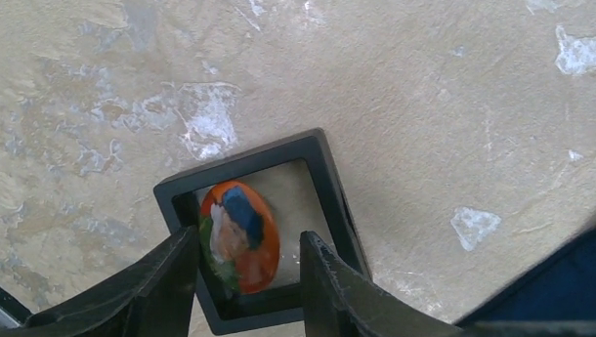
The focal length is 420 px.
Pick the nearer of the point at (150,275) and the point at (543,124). point at (150,275)
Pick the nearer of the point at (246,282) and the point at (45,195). point at (246,282)
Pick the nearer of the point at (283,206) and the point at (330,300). point at (330,300)
